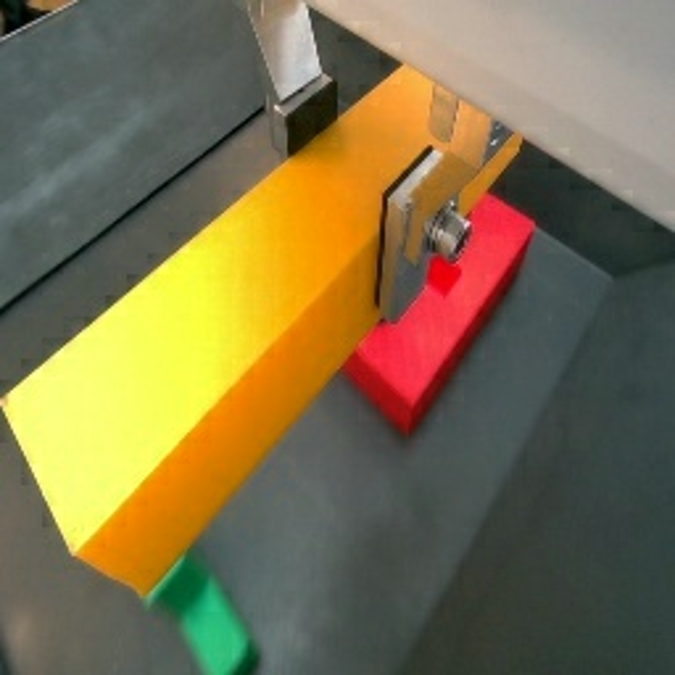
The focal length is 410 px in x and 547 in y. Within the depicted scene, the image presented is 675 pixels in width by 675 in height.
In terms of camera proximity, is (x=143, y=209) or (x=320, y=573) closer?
(x=320, y=573)

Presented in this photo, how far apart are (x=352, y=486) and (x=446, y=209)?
30.9cm

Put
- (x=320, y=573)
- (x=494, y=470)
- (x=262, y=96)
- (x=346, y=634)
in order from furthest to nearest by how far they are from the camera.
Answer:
(x=262, y=96) → (x=494, y=470) → (x=320, y=573) → (x=346, y=634)

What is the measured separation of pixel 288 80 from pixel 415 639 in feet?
1.090

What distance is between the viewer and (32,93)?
1.694 ft

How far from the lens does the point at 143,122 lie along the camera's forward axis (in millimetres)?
591

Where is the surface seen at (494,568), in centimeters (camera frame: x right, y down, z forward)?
(13.1, 13.8, 32.6)

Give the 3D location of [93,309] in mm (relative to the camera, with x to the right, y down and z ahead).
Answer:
(-295, -26, 510)

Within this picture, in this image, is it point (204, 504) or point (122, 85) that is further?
point (122, 85)

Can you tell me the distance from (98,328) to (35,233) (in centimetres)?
53.3

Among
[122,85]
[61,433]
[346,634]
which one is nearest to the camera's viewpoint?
[61,433]

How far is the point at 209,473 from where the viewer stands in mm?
114

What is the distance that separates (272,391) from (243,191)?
1.683 feet

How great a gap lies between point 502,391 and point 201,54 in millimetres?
569

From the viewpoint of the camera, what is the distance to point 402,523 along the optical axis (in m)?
0.379

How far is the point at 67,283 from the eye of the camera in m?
0.532

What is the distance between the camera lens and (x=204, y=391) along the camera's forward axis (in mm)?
106

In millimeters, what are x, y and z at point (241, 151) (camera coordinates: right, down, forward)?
(-137, -215, 634)

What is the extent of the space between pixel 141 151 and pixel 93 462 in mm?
582

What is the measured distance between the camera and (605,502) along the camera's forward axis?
0.986ft

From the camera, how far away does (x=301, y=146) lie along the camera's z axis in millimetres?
150

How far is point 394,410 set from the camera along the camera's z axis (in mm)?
406
